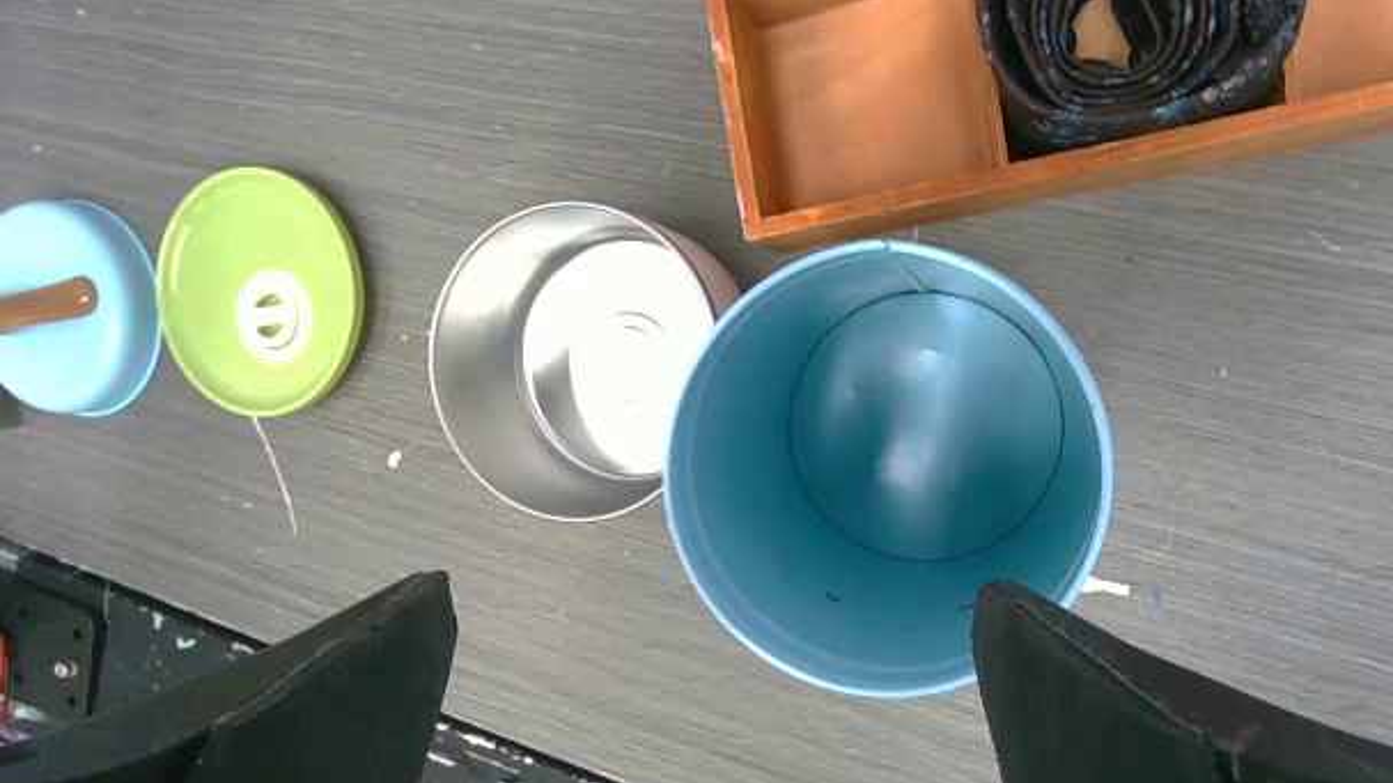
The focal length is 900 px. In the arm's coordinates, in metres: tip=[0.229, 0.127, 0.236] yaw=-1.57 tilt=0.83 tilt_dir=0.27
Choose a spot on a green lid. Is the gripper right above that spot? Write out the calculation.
Green lid: at (258, 256)
Where the gripper would land: (873, 482)
Gap right in the picture ≈ -0.285 m
Gap up in the picture ≈ 0.100 m
Picture right, in the arm's axes = (cos(yaw), sin(yaw)) = (cos(-1.57), sin(-1.57)) = (0.001, -1.000)
Picture up, in the arm's axes = (-sin(yaw), cos(yaw)) = (1.000, 0.001)
Move = gap right · picture right + gap up · picture up = -0.285 · (0.001, -1.000) + 0.100 · (1.000, 0.001) = (0.100, 0.285) m
Goal = tip + move = (0.229, 0.127) + (0.100, 0.285) = (0.329, 0.412) m
Length of the move = √(0.100² + 0.285²) = 0.302 m
Lined up (within 0.02 m)? 0.302 ≥ 0.02, so no
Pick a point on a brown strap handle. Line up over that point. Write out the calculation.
Brown strap handle: at (69, 299)
Where the gripper would land: (873, 482)
Gap right in the picture ≈ -0.385 m
Gap up in the picture ≈ 0.082 m
Picture right, in the arm's axes = (cos(yaw), sin(yaw)) = (cos(-1.57), sin(-1.57)) = (0.001, -1.000)
Picture up, in the arm's axes = (-sin(yaw), cos(yaw)) = (1.000, 0.001)
Move = gap right · picture right + gap up · picture up = -0.385 · (0.001, -1.000) + 0.082 · (1.000, 0.001) = (0.082, 0.385) m
Goal = tip + move = (0.229, 0.127) + (0.082, 0.385) = (0.311, 0.512) m
Length of the move = √(0.082² + 0.385²) = 0.394 m
Lined up before the move (within 0.02 m)? 0.394 ≥ 0.02, so no
